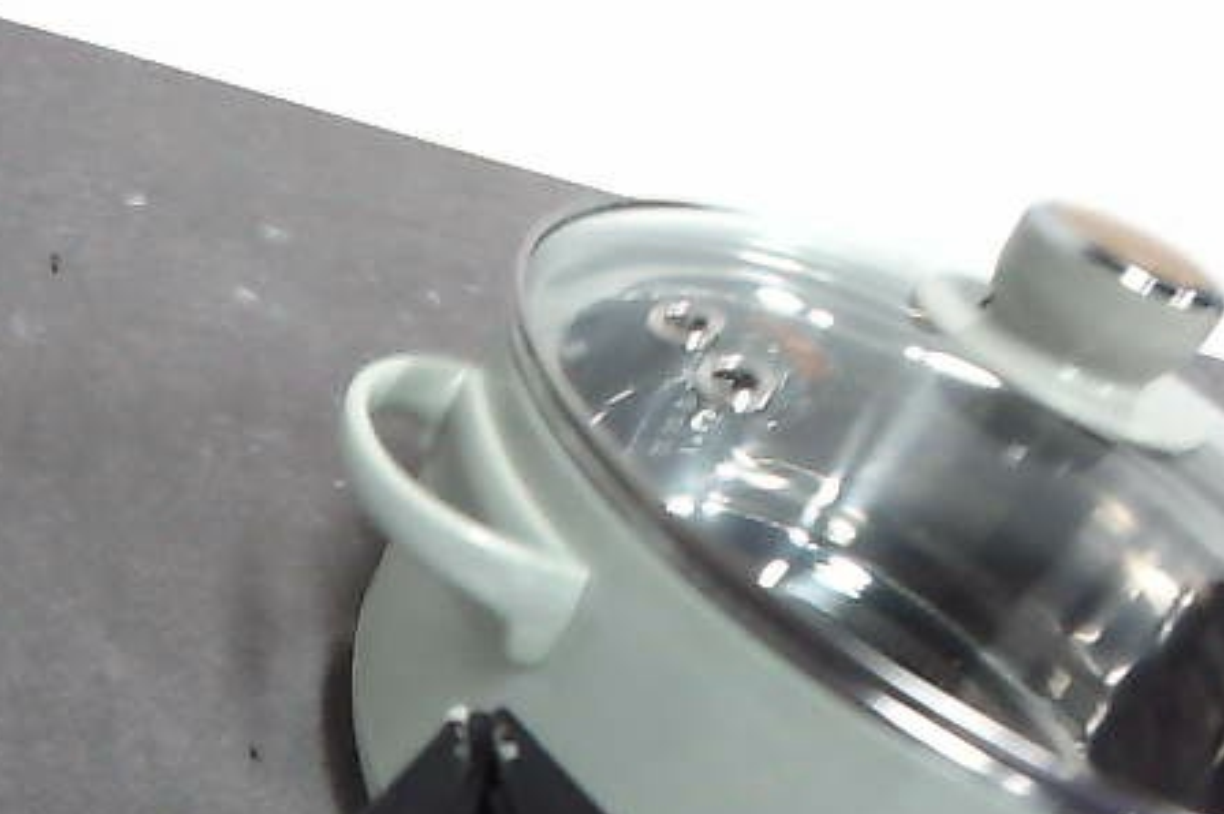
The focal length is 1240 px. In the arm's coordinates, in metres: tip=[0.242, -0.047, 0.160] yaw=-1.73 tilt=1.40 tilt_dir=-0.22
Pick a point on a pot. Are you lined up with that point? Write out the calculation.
Pot: at (872, 566)
Spot straight below the gripper: below the picture
Gap right in the picture ≈ 0.153 m
Gap up in the picture ≈ 0.215 m
Picture right, in the arm's axes = (cos(yaw), sin(yaw)) = (cos(-1.73), sin(-1.73)) = (-0.159, -0.987)
Picture up, in the arm's axes = (-sin(yaw), cos(yaw)) = (0.987, -0.159)
Move = gap right * picture right + gap up * picture up = 0.153 * (-0.159, -0.987) + 0.215 * (0.987, -0.159) = (0.188, -0.185) m
Goal = tip + move = (0.242, -0.047) + (0.188, -0.185) = (0.430, -0.232) m
Distance to move = sqrt(0.188^2 + (-0.185)^2) = 0.264 m
Lined up (within 0.02 m)? 0.264 >= 0.02, so no
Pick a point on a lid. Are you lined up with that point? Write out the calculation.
Lid: at (908, 501)
Spot straight below the gripper: below the picture
Gap right in the picture ≈ 0.156 m
Gap up in the picture ≈ 0.222 m
Picture right, in the arm's axes = (cos(yaw), sin(yaw)) = (cos(-1.73), sin(-1.73)) = (-0.159, -0.987)
Picture up, in the arm's axes = (-sin(yaw), cos(yaw)) = (0.987, -0.159)
Move = gap right * picture right + gap up * picture up = 0.156 * (-0.159, -0.987) + 0.222 * (0.987, -0.159) = (0.194, -0.189) m
Goal = tip + move = (0.242, -0.047) + (0.194, -0.189) = (0.436, -0.236) m
Distance to move = sqrt(0.194^2 + (-0.189)^2) = 0.271 m
Lined up (within 0.02 m)? 0.271 >= 0.02, so no
